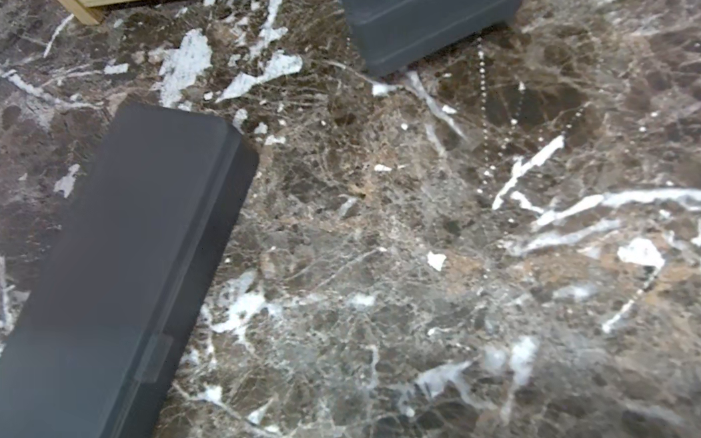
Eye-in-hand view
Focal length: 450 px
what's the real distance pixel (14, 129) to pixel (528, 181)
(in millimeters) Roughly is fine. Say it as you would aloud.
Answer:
three hundred eight millimetres
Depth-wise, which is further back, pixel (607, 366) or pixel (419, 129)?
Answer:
pixel (419, 129)
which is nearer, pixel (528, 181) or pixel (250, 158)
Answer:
pixel (528, 181)
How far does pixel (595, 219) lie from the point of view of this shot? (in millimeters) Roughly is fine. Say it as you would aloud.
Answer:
one hundred fifty-eight millimetres
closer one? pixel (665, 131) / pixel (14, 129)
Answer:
pixel (665, 131)
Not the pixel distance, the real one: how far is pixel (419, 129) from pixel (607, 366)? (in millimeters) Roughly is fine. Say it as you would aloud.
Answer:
one hundred fifteen millimetres
